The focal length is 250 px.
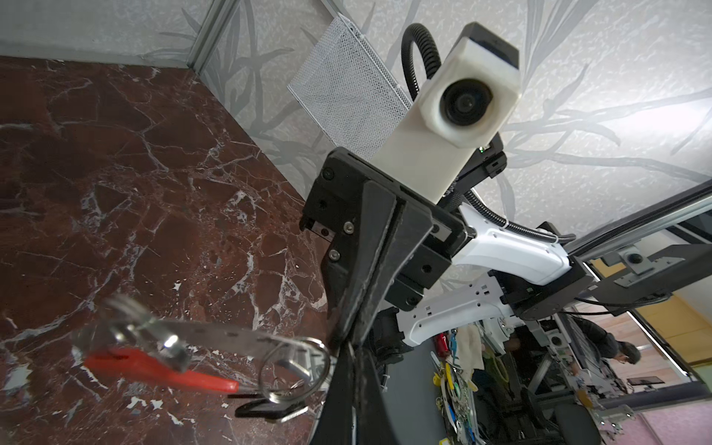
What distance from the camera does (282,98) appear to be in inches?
27.40

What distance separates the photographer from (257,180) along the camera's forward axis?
62.9 cm

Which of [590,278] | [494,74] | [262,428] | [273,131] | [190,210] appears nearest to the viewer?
[494,74]

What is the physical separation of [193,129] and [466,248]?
600 millimetres

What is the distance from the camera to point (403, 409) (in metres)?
0.593

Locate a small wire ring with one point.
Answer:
(295, 370)

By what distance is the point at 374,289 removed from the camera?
0.105 metres

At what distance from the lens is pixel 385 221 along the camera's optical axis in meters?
0.127

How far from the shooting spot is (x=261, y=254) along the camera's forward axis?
0.524 m

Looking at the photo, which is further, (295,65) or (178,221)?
(295,65)

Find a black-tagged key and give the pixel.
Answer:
(270, 409)

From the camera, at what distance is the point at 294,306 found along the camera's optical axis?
1.703 feet

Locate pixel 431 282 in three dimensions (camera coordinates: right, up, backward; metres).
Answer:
(0.053, -0.039, -0.172)

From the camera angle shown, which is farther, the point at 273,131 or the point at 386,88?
the point at 273,131

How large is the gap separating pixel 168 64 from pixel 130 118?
23.6 centimetres

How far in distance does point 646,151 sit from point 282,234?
83.7 cm

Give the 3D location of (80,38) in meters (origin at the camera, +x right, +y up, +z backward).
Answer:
(-0.506, 0.316, -0.460)

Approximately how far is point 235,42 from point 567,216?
0.966 metres

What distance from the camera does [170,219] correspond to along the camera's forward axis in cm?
42.1
